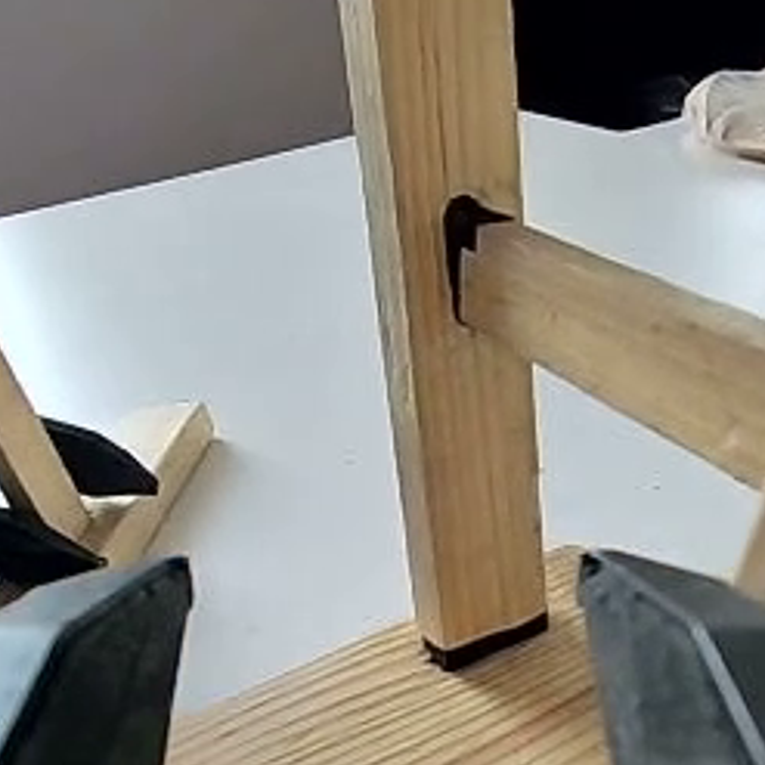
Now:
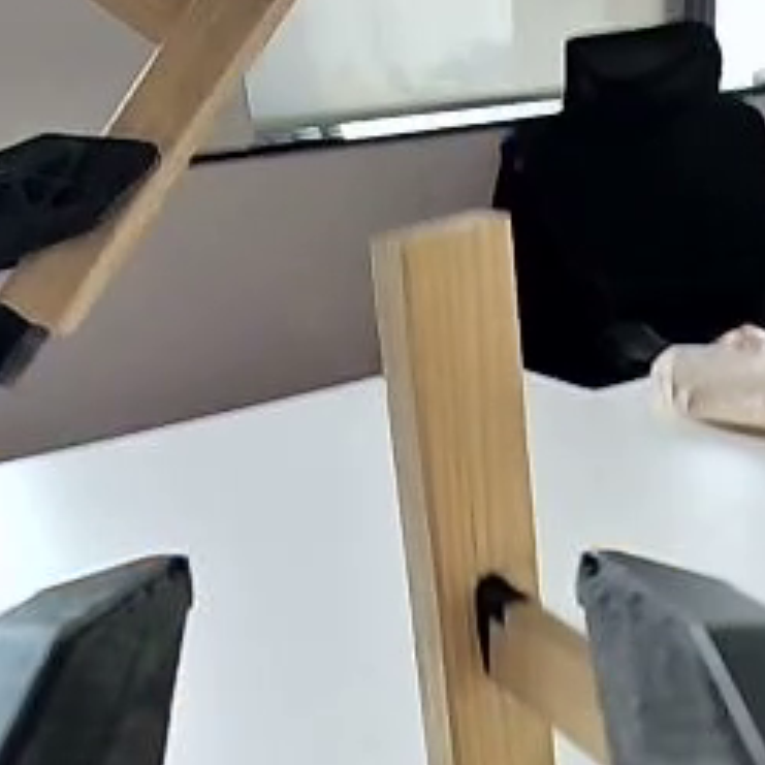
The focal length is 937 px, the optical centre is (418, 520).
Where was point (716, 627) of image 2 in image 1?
on the gripper
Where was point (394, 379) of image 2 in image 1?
out of view
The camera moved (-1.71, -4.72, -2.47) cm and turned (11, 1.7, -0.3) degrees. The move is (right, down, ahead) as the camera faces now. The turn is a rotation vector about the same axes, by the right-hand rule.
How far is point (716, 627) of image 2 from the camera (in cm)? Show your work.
In image 1: it moves with the camera, so can't triangulate
Estimated depth ≈ 7.6 cm
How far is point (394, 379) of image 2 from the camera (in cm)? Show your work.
In image 1: out of view, so can't triangulate
Estimated depth ≈ 24.0 cm
